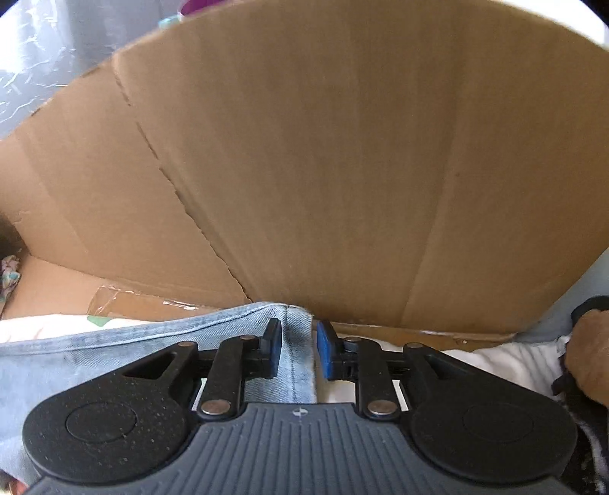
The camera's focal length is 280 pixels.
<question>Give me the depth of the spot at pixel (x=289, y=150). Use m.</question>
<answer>0.119m.</answer>
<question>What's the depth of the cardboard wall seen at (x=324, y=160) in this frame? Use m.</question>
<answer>0.119m.</answer>
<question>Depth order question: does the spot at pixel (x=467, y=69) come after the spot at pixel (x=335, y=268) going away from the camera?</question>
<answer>Nope.</answer>
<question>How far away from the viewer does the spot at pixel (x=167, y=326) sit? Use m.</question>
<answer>0.166m.</answer>
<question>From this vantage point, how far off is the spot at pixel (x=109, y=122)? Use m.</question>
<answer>0.122m.</answer>
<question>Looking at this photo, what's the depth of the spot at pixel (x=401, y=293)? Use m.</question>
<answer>0.177m.</answer>
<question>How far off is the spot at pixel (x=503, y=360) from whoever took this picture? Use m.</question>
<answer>0.155m.</answer>
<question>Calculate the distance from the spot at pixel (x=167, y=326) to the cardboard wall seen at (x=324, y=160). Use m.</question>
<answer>0.139m.</answer>
